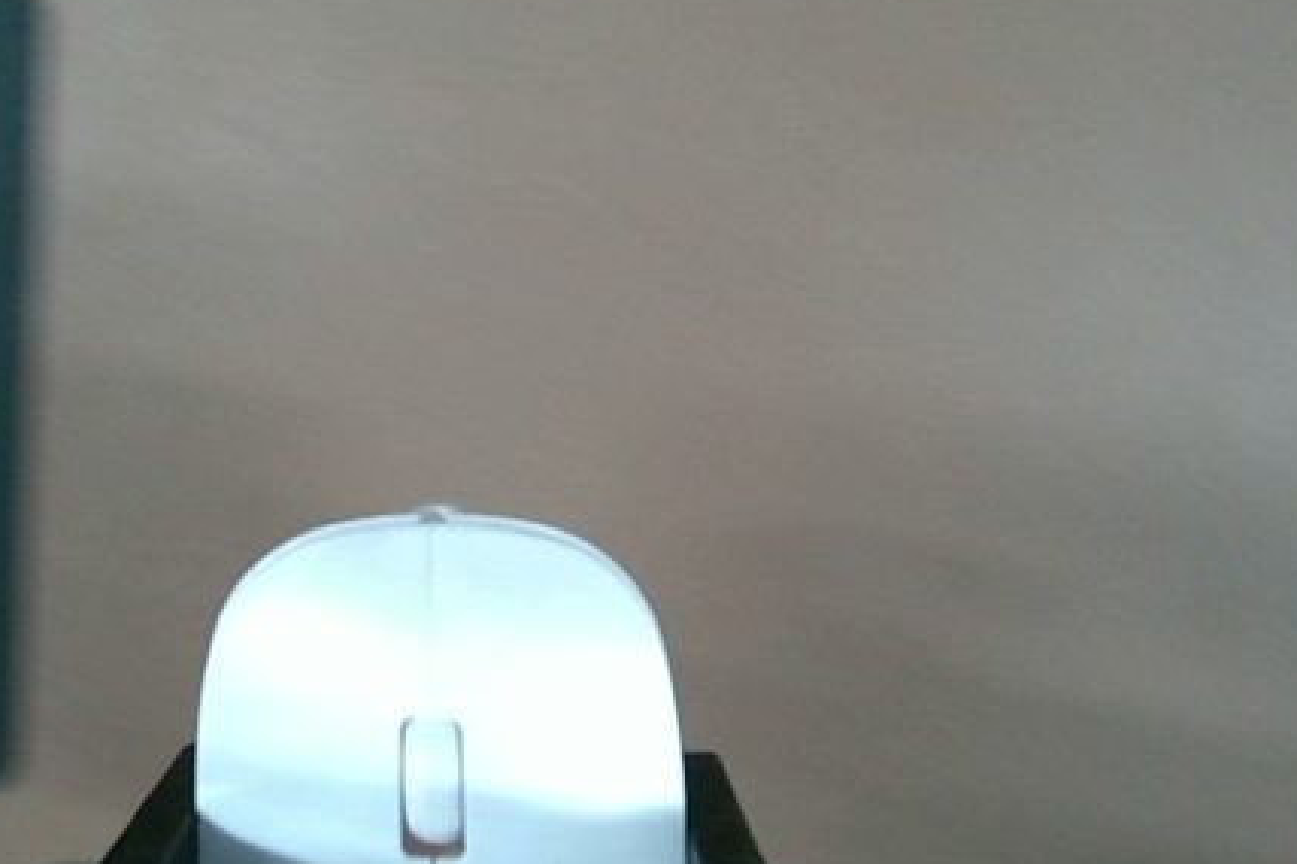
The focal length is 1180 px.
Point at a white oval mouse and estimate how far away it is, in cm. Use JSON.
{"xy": [443, 753], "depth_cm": 12.9}
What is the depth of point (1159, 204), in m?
0.263
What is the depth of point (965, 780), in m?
0.279
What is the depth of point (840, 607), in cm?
27.8
